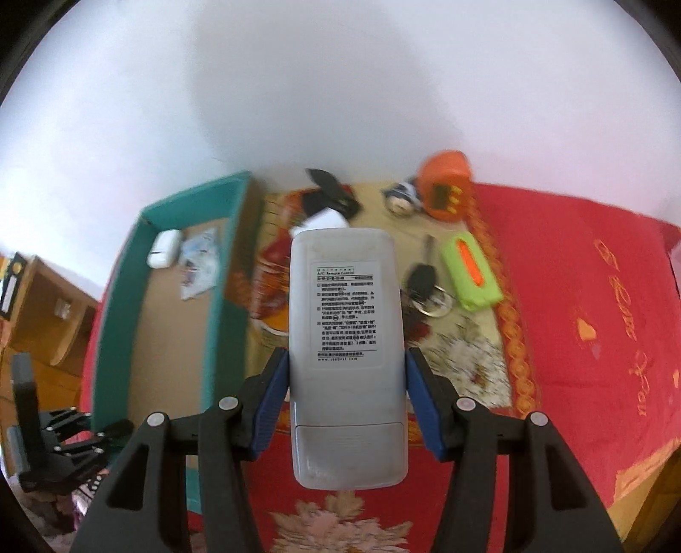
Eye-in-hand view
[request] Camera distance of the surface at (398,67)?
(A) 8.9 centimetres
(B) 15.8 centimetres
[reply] B
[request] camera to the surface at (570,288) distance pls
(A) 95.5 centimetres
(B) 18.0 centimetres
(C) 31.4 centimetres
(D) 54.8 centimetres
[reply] B
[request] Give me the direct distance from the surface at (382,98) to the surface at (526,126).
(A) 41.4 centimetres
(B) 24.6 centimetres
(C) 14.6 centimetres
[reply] C
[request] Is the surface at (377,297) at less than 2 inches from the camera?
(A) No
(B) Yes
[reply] A
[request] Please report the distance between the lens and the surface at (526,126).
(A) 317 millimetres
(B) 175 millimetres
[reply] B
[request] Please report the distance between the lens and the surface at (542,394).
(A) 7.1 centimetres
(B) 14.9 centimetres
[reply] B
